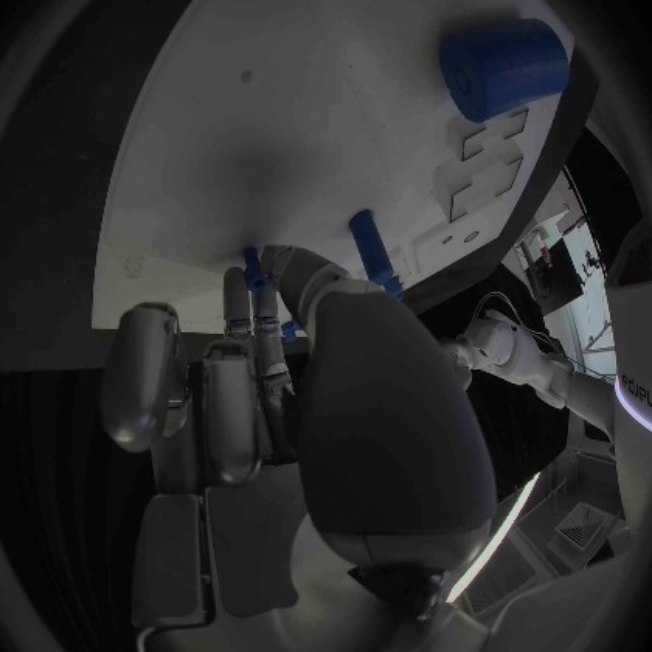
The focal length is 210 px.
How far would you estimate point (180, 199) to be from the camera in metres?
0.065

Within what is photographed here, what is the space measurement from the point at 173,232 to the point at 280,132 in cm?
5.7

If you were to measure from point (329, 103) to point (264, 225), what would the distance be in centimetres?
5.8

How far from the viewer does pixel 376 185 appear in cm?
10.7

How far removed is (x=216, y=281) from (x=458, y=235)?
0.846 ft

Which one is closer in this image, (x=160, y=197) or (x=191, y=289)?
(x=160, y=197)

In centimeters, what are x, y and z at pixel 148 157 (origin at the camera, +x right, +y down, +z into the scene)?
(-5.7, -4.6, 4.5)

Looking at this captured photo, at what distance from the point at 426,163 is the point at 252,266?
0.124m

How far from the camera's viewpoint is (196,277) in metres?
0.123

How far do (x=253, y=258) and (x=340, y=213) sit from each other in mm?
54

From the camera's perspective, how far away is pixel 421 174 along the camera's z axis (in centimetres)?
12.4

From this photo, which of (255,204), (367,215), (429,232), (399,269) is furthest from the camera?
(399,269)

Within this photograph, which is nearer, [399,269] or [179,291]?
[179,291]

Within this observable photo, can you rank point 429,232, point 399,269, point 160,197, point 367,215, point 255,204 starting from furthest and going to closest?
point 399,269 > point 429,232 > point 367,215 > point 255,204 > point 160,197

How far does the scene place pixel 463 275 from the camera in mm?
421

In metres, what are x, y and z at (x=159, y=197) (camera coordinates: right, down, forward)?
(-0.063, -0.040, 0.059)

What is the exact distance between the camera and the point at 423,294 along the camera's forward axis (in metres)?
0.428

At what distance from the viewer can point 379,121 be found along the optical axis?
8.3cm

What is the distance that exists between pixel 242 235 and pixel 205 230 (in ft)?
0.065

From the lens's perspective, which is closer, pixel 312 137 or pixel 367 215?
pixel 312 137

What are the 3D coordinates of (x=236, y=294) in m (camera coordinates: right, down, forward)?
(-0.051, -0.015, 0.114)

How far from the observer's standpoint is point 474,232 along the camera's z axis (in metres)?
0.221

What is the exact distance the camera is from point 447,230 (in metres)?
0.194
